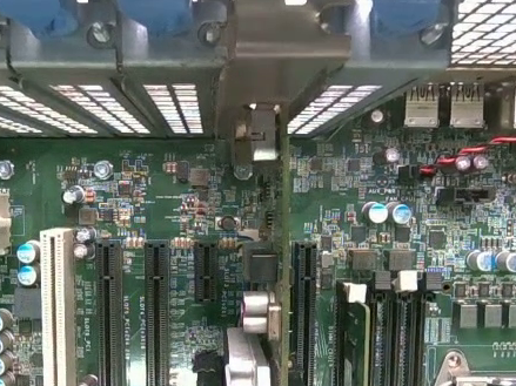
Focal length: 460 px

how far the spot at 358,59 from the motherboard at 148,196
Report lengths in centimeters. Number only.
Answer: 12.4
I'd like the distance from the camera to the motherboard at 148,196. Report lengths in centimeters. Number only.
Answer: 19.3
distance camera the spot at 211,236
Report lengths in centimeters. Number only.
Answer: 19.5
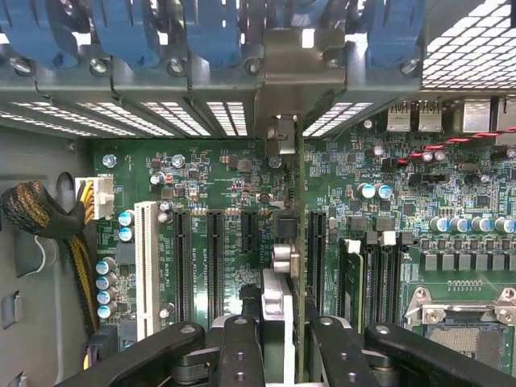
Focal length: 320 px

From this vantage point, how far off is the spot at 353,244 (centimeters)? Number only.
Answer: 17.7
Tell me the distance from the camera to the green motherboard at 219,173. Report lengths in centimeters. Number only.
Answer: 19.4
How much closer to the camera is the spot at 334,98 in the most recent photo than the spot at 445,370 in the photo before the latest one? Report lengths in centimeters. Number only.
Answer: 10.8
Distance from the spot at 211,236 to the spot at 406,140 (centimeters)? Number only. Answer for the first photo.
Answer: 9.2
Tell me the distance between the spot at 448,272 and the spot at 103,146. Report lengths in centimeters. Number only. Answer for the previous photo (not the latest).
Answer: 15.7
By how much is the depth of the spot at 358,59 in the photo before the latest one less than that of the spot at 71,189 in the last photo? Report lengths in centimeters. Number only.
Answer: 9.6
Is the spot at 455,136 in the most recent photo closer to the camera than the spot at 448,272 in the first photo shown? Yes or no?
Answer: Yes.
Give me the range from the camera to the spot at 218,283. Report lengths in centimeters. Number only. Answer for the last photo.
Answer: 19.7
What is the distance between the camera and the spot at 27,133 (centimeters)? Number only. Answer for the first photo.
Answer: 17.6
